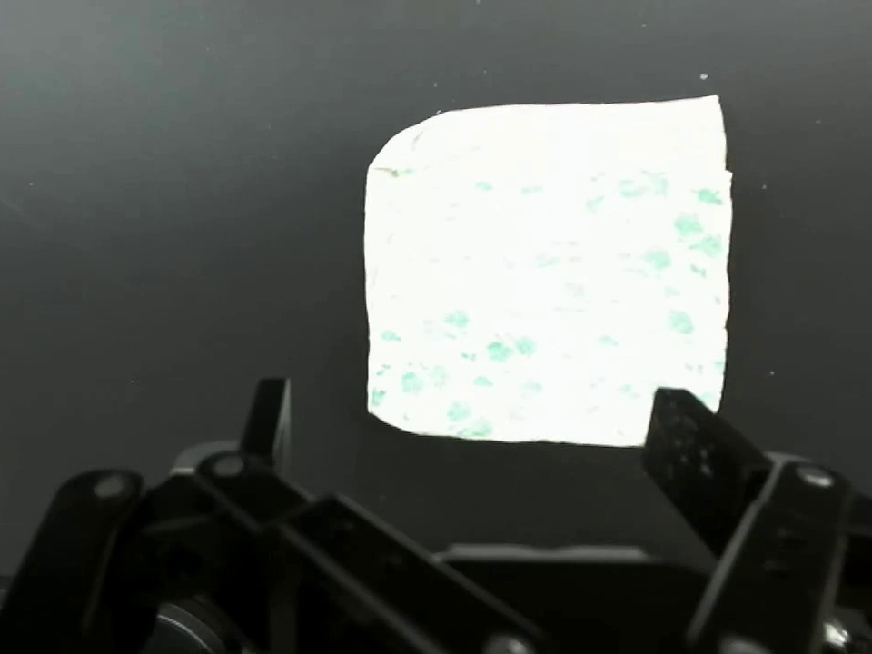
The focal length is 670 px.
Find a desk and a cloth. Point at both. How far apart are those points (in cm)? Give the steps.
Desk: pixel (172, 300), depth ≈ 39.5 cm
Cloth: pixel (548, 272), depth ≈ 34.9 cm
Gap across the image ≈ 20.9 cm
Depth gap = 39.5 - 34.9 = 4.6 cm
Distance = sqrt(gap across the image^2 + depth gap^2) = sqrt(20.9^2 + 4.6^2) = 21.4 cm
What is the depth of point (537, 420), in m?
0.373
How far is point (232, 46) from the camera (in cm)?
34.8
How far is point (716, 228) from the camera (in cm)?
32.6
